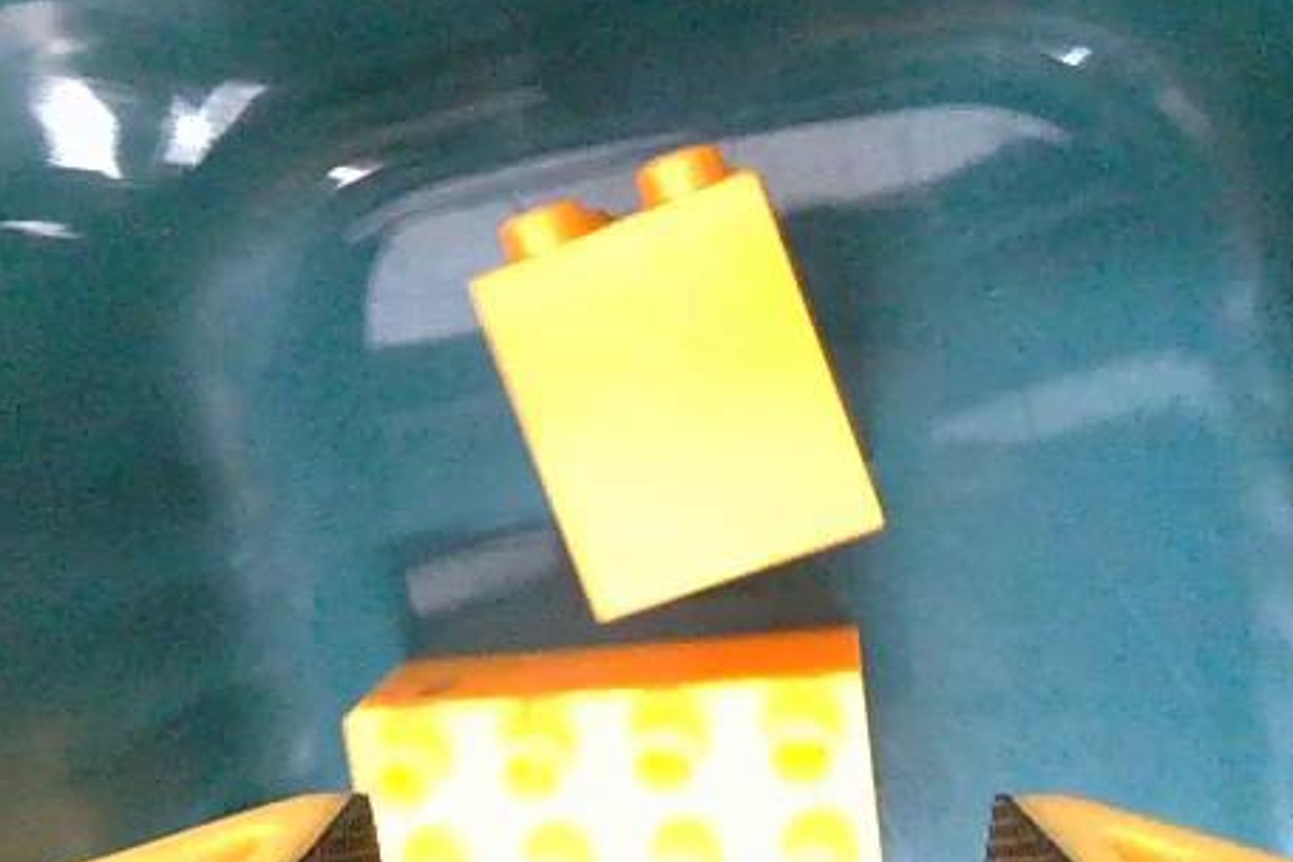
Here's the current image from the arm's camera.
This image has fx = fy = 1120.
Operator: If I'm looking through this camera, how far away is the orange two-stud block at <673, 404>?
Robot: About 4.5 inches.
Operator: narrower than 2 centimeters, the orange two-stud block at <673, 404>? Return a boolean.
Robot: False
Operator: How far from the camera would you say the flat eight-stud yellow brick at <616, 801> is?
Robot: About 5.2 inches.
